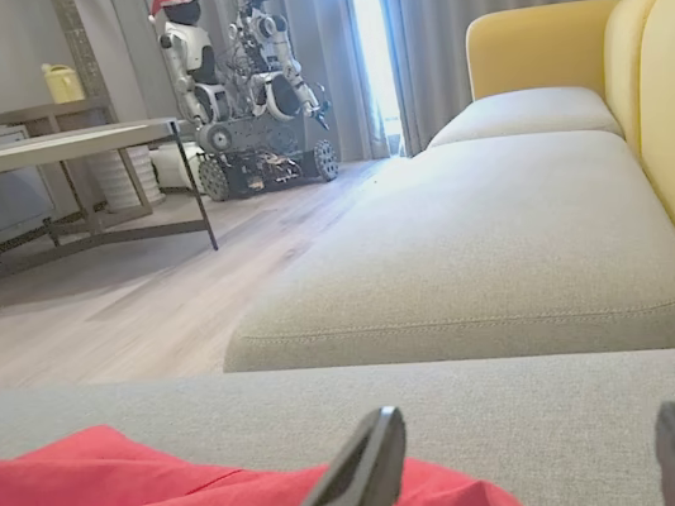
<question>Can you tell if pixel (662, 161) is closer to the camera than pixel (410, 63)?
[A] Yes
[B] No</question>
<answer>[A]</answer>
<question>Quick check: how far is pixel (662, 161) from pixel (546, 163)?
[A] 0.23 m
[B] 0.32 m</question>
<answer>[A]</answer>
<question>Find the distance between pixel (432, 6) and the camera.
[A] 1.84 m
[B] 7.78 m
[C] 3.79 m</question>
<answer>[C]</answer>
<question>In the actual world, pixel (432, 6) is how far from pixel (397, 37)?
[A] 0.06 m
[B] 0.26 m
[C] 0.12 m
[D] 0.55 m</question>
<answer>[B]</answer>
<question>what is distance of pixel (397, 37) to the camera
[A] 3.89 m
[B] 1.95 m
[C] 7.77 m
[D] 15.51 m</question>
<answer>[A]</answer>
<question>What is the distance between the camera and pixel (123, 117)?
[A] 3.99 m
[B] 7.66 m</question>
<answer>[A]</answer>
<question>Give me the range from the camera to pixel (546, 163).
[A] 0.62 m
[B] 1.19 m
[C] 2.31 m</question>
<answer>[B]</answer>
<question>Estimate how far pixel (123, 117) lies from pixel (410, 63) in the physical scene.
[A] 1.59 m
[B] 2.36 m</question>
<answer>[A]</answer>
